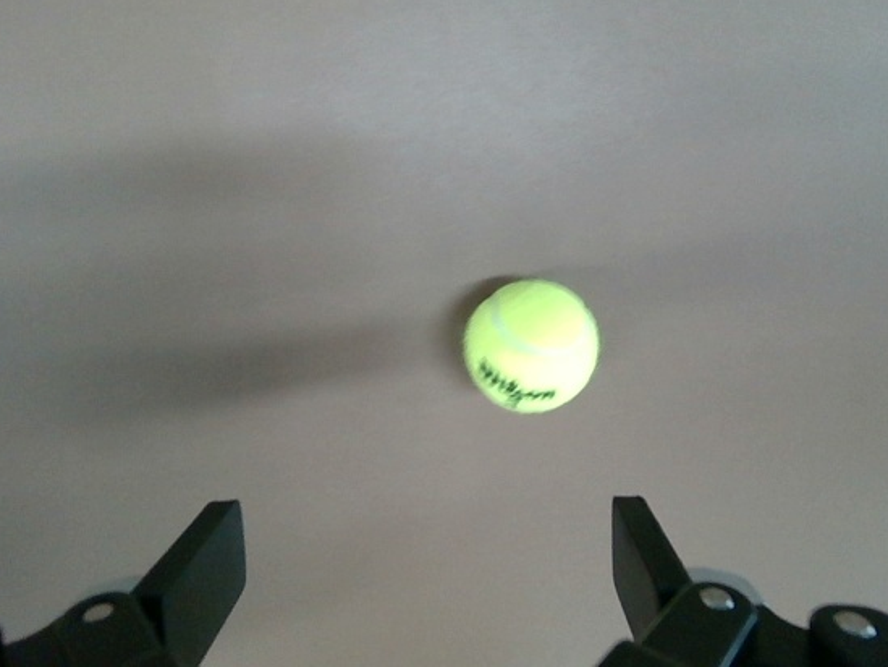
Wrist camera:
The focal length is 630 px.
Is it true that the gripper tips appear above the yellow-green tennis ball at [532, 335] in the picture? No.
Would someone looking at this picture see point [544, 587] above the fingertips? No.
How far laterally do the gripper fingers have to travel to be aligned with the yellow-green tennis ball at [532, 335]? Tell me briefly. 43 mm right or so.
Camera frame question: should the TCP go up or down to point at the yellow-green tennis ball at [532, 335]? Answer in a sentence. Camera frame says up.
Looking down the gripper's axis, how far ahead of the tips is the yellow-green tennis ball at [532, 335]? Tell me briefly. 140 mm or so.
